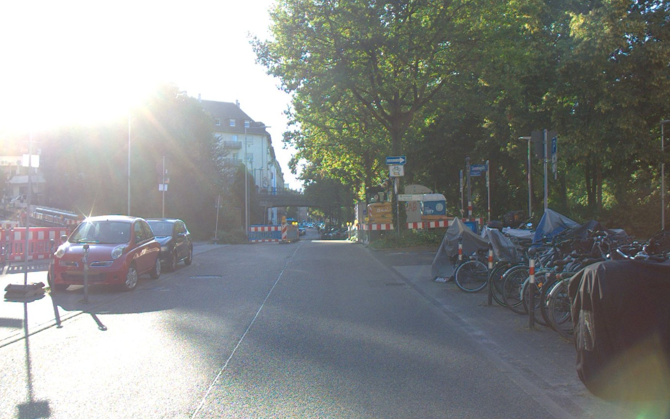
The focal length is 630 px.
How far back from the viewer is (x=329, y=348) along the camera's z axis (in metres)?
7.31

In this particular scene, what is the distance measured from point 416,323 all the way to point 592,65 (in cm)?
2383

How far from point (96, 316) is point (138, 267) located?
12.0 ft

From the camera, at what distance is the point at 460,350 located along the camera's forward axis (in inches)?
282

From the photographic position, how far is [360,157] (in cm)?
4335

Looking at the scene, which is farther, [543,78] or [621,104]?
[543,78]

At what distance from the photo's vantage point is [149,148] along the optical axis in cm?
4248

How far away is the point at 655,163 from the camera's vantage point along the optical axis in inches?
1286

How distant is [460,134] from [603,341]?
36436 mm

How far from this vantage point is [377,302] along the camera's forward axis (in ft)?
36.2

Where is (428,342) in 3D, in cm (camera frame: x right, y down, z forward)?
(112, 152, 755)

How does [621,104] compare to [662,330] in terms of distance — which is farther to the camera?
[621,104]

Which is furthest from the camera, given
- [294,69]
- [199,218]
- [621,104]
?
[199,218]

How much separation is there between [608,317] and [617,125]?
24874 millimetres

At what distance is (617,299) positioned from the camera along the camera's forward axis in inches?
203

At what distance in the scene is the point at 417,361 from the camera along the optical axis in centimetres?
665

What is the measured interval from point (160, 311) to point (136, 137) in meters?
32.0

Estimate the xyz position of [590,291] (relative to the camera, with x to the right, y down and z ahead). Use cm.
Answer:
(219, 67, 540)

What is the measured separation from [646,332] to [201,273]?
1370 cm

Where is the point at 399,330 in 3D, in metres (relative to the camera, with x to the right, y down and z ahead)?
(0.85, 1.53, 8.29)

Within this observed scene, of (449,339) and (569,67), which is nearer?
(449,339)

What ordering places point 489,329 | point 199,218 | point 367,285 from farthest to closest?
1. point 199,218
2. point 367,285
3. point 489,329

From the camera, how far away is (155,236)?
1597 cm
